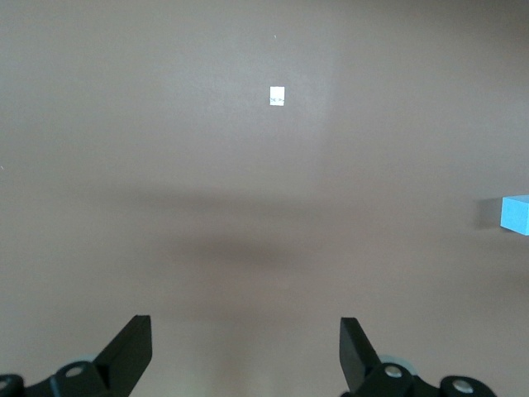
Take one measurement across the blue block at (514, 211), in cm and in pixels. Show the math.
True size: about 6.5 cm
Edge pixels: (514, 196), (514, 231)
Apparent size = 231 - 196 = 35 px
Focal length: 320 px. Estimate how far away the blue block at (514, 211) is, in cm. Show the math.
Distance from the camera = focal length * true size / apparent size = 320 * 6.5 / 35 = 59.4 cm
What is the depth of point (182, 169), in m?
0.557
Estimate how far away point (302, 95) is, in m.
0.542
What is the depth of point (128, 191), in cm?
55.8
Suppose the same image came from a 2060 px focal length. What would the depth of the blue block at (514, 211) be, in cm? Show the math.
Distance from the camera = focal length * true size / apparent size = 2060 * 6.5 / 35 = 382.6 cm
